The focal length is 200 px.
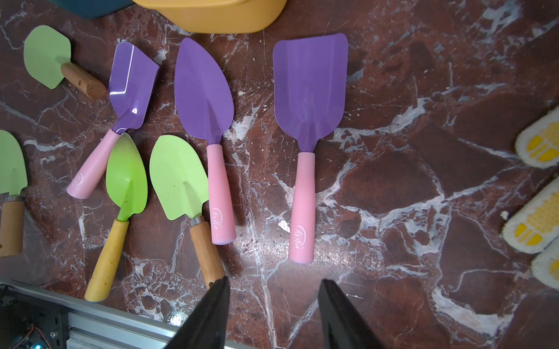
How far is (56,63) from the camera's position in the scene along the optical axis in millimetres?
286

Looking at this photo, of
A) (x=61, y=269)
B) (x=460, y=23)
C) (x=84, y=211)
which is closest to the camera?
(x=460, y=23)

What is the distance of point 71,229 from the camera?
0.310 m

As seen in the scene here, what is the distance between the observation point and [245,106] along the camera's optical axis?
0.739 feet

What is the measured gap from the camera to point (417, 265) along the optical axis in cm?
19.4

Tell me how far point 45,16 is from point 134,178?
0.884 ft

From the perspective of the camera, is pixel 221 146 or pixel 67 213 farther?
pixel 67 213

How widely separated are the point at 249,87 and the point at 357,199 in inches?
6.47

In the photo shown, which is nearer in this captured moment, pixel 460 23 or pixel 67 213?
pixel 460 23

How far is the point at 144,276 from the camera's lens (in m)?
0.280

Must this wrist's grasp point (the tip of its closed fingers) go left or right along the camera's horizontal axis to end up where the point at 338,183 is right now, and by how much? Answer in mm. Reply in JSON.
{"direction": "right", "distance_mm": 68}

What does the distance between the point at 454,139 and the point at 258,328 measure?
0.284 metres

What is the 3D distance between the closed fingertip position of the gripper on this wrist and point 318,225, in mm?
129

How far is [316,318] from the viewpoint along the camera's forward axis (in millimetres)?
223

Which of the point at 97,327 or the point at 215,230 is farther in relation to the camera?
the point at 97,327

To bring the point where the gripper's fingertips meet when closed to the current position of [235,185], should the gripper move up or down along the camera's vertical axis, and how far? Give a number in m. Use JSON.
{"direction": "up", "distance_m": 0.040}

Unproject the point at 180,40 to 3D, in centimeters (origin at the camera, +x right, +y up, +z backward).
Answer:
(-11.2, 15.4, -23.9)

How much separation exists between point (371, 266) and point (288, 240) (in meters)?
0.090

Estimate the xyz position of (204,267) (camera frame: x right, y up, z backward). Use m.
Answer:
(-0.077, -0.096, -0.220)

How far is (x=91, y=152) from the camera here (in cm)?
28.7

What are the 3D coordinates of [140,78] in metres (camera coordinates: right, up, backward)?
(-0.165, 0.113, -0.243)

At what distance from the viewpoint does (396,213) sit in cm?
19.5

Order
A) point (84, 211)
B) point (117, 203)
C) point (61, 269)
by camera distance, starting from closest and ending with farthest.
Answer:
point (117, 203) → point (84, 211) → point (61, 269)

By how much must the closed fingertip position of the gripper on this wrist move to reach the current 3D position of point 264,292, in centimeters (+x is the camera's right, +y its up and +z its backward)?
(-1.1, -8.1, -14.1)

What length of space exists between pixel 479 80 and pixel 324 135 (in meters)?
0.137

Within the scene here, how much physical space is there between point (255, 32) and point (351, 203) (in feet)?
0.647

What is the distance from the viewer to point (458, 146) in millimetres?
179
